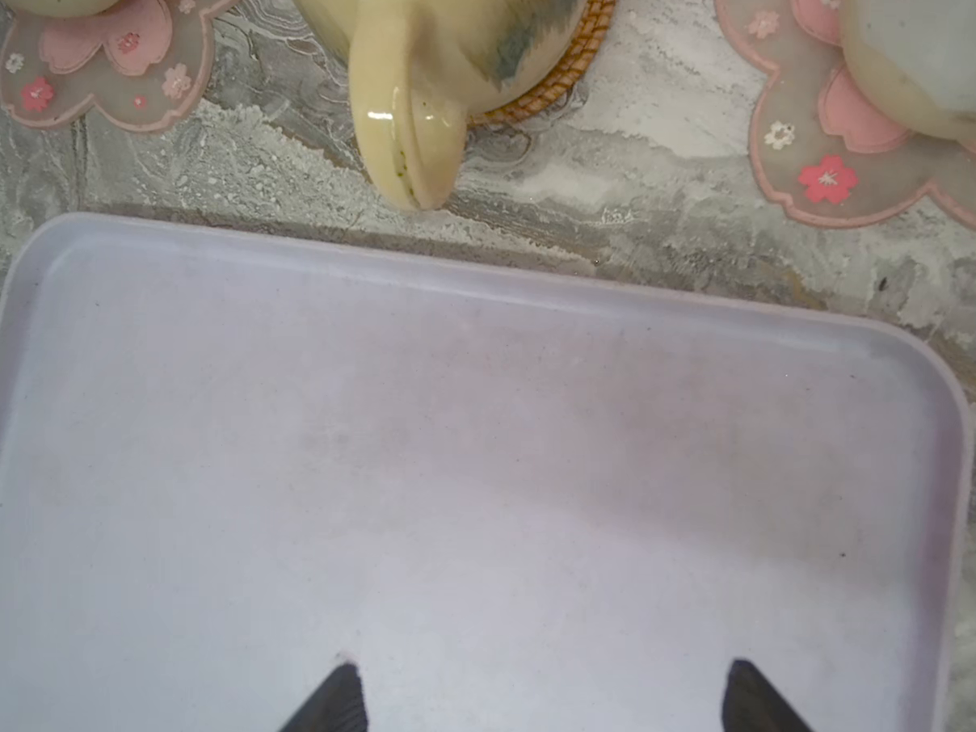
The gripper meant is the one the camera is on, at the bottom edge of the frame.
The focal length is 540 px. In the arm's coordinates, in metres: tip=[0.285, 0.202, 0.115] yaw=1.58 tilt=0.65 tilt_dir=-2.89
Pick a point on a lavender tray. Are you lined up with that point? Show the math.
Lavender tray: at (431, 458)
Where the gripper would land, going straight down: (590, 591)
Offset right in the image ≈ -0.061 m
Offset up in the image ≈ 0.044 m
Image right, in the arm's axes = (cos(yaw), sin(yaw)) = (cos(1.58), sin(1.58)) = (-0.009, 1.000)
Image up, in the arm's axes = (-sin(yaw), cos(yaw)) = (-1.000, -0.009)
Move = offset right × image right + offset up × image up = -0.061 × (-0.009, 1.000) + 0.044 × (-1.000, -0.009) = (-0.043, -0.061) m
New position = tip + move = (0.285, 0.202) + (-0.043, -0.061) = (0.242, 0.141) m
Distance to move = √((-0.043)² + (-0.061)²) = 0.075 m
Lined up (within 0.02 m)? 0.075 ≥ 0.02, so no
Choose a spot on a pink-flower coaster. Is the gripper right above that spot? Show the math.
Pink-flower coaster: at (120, 54)
Where the gripper would land, going straight down: (590, 591)
Offset right in the image ≈ -0.221 m
Offset up in the image ≈ 0.222 m
Image right, in the arm's axes = (cos(yaw), sin(yaw)) = (cos(1.58), sin(1.58)) = (-0.009, 1.000)
Image up, in the arm's axes = (-sin(yaw), cos(yaw)) = (-1.000, -0.009)
Move = offset right × image right + offset up × image up = -0.221 × (-0.009, 1.000) + 0.222 × (-1.000, -0.009) = (-0.220, -0.223) m
New position = tip + move = (0.285, 0.202) + (-0.220, -0.223) = (0.065, -0.021) m
Distance to move = √((-0.220)² + (-0.223)²) = 0.313 m
Lined up (within 0.02 m)? 0.313 ≥ 0.02, so no
